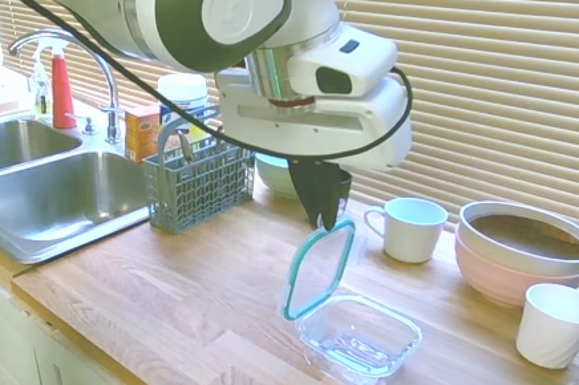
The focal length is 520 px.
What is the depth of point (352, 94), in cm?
42.6
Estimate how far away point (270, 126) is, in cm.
52.0
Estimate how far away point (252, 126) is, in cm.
53.5
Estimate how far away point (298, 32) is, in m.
0.414
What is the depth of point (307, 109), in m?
0.479
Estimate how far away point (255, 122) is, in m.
0.529
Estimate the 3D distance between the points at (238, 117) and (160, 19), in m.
0.201
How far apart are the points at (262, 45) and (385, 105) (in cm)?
11.3
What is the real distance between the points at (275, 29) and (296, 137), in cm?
13.5
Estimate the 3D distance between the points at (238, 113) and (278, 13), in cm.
16.9
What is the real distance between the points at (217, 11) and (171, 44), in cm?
3.8
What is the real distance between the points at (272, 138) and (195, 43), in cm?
18.8
